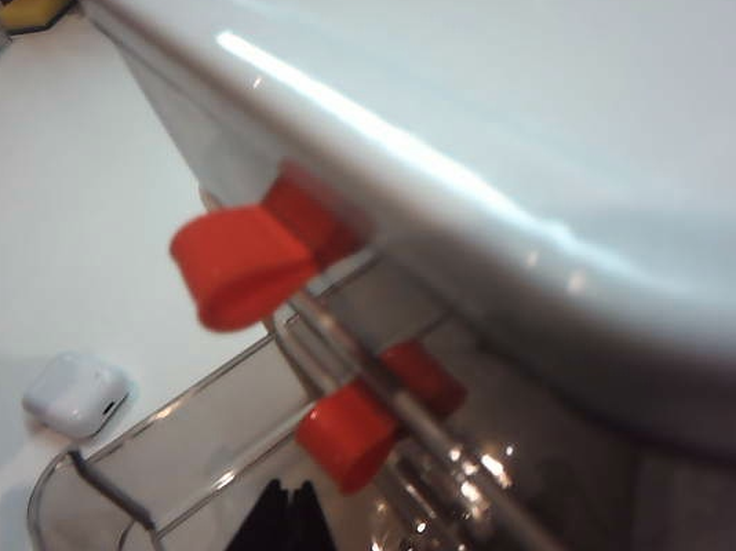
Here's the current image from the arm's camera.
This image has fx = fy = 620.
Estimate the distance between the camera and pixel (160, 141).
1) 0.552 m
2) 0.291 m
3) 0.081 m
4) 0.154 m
1)
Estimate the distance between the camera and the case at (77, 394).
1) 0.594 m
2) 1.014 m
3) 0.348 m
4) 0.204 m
3)
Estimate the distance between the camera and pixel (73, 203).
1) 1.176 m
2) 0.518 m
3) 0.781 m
2)
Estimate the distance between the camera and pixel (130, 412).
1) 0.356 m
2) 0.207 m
1)
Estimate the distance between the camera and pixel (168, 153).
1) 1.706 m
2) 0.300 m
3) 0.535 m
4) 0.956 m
3)
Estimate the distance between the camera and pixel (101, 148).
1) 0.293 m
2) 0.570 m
2)
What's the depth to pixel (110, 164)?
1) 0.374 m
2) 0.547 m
2)
